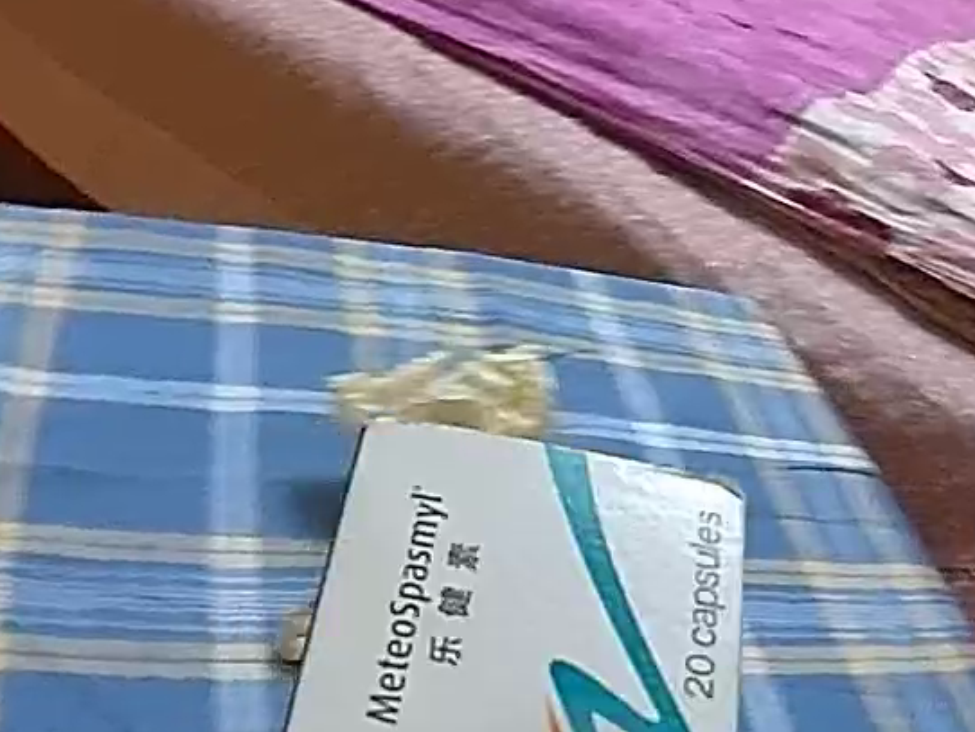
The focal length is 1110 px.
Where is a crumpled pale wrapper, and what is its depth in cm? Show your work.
Location: (443, 394)
Opposite edges: (331, 392), (553, 392)
Size in pixels = 553 - 331 = 222 px
Actual size ≈ 6.8 cm
Distance from the camera = focal length × actual size / size in pixels = 1110 × 6.8 / 222 = 34.0 cm
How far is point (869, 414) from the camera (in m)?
0.758
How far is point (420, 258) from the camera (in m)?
0.451
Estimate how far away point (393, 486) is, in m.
0.132
